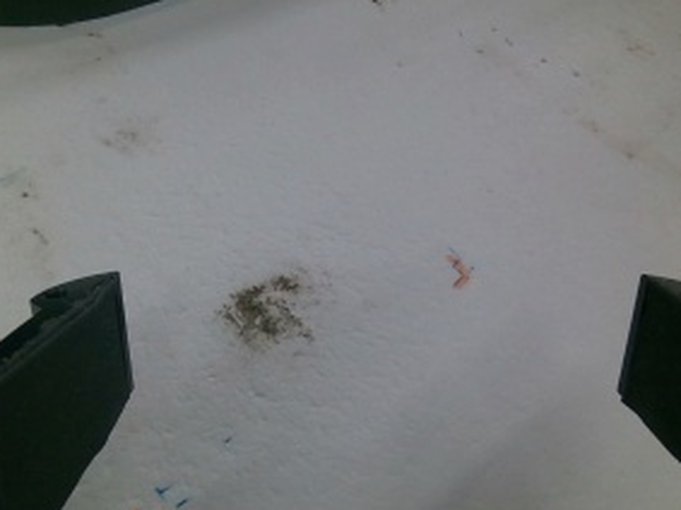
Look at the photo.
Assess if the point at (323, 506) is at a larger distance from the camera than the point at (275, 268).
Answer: No
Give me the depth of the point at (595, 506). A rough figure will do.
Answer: 120 millimetres
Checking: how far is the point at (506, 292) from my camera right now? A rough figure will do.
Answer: 150 millimetres
